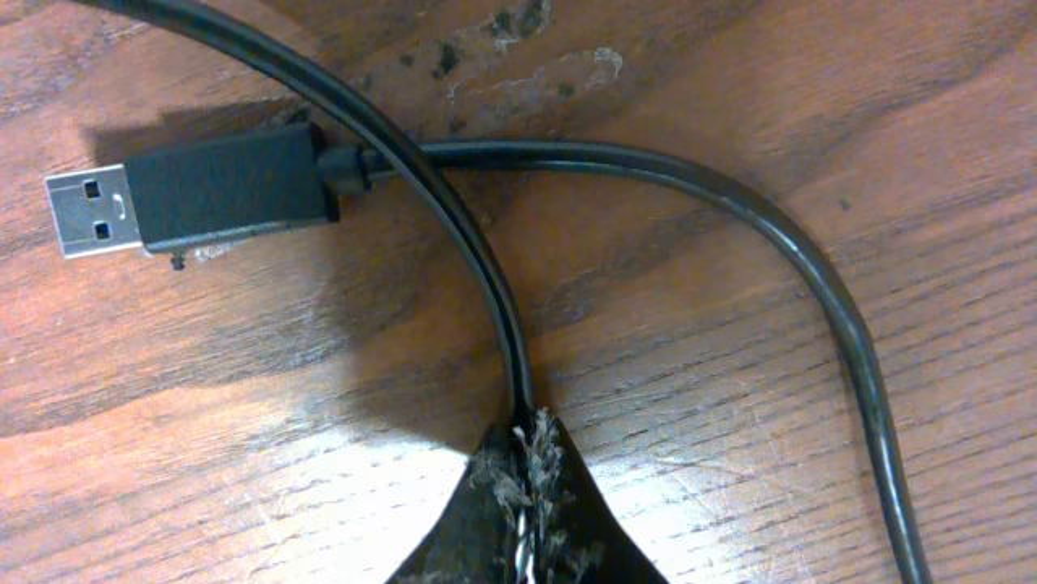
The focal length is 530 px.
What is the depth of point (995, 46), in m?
0.076
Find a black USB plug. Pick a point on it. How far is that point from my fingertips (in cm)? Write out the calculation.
Where the fingertips would meet: at (512, 483), depth: about 9.5 cm
Black USB plug: at (229, 188), depth: about 7.8 cm
Forward = object depth - fingertip depth = 7.8 - 9.5 = -1.7 cm
Right of the fingertips: about -4.2 cm
Down from the fingertips: about -5.0 cm
Distance = sqrt(forward^2 + right^2 + down^2) = sqrt((-1.7)^2 + (-4.2)^2 + (-5.0)^2) = 6.7 cm
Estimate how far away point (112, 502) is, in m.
0.102
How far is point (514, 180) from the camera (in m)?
0.082
